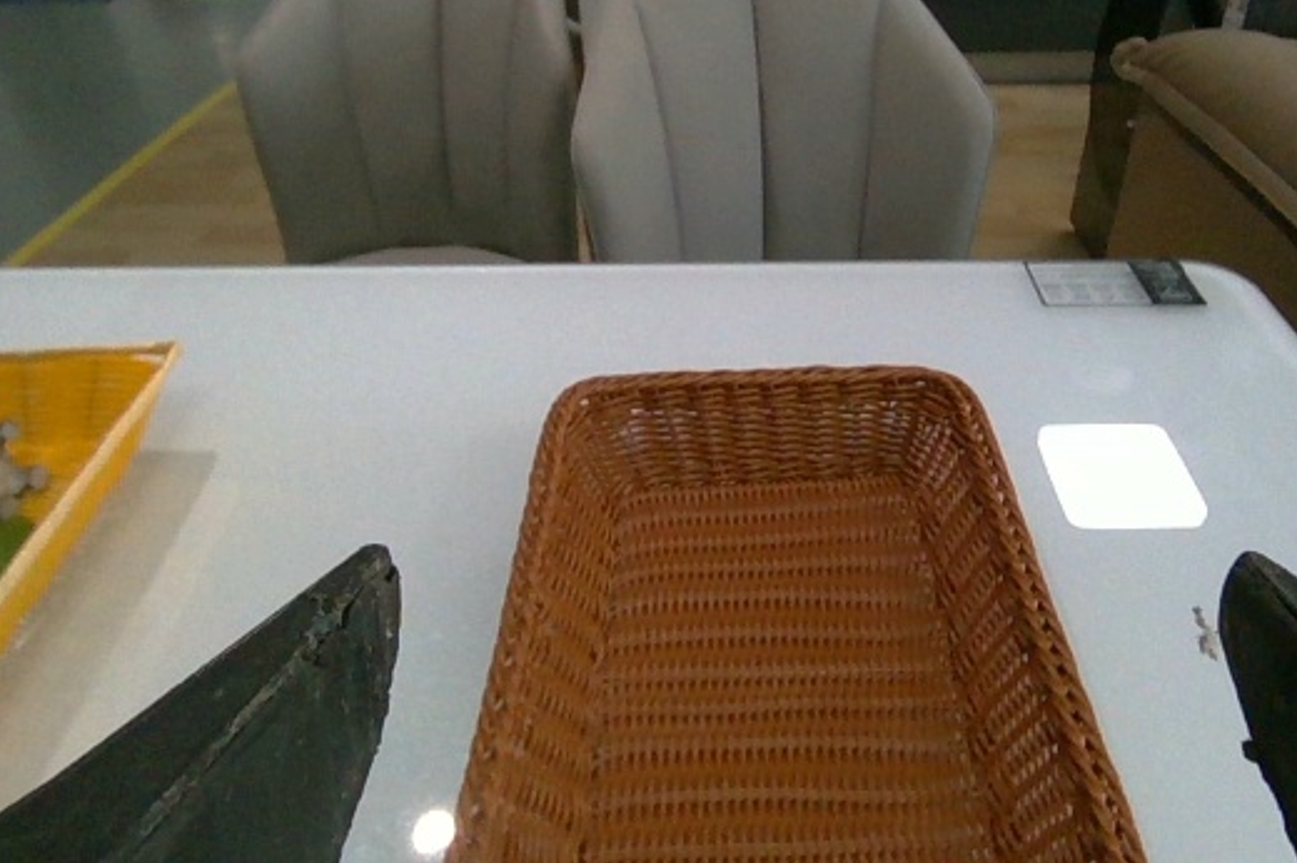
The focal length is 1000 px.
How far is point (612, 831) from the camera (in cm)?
41.4
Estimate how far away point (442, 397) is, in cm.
69.6
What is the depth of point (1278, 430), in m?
0.675
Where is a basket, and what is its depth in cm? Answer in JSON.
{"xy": [786, 707], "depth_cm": 46.5}
